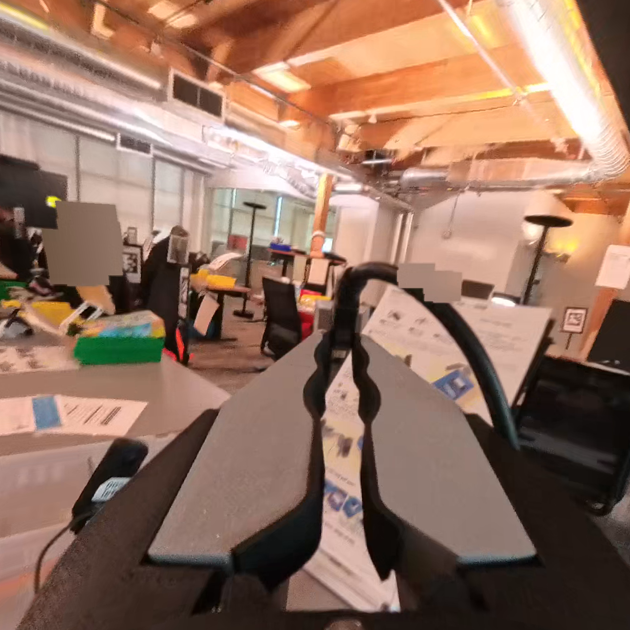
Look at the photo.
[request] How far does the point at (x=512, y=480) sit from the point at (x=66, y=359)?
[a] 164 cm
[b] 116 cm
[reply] a
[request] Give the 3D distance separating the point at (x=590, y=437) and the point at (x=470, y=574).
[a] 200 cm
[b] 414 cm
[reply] a
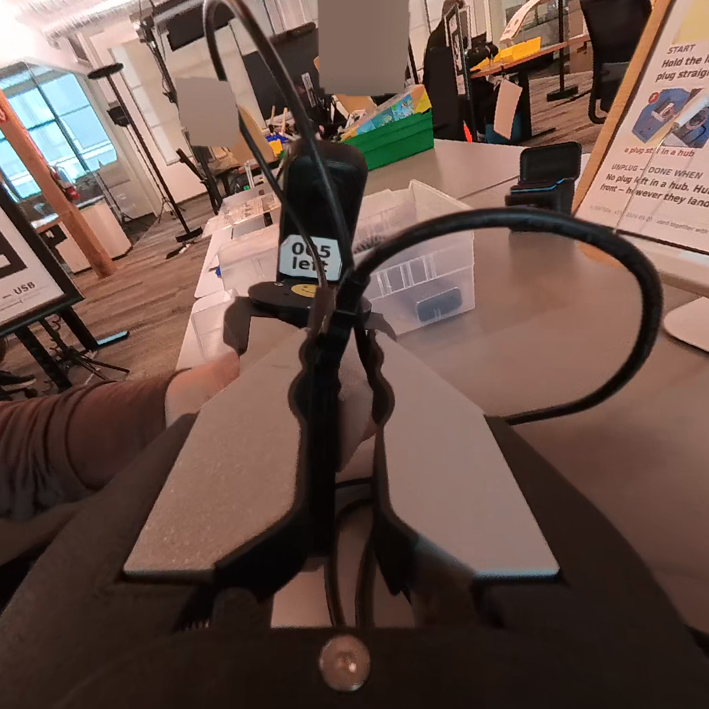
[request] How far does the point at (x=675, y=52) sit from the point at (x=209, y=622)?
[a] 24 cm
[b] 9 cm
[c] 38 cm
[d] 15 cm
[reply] c
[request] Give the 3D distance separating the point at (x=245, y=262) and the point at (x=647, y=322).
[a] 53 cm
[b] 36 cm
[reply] a
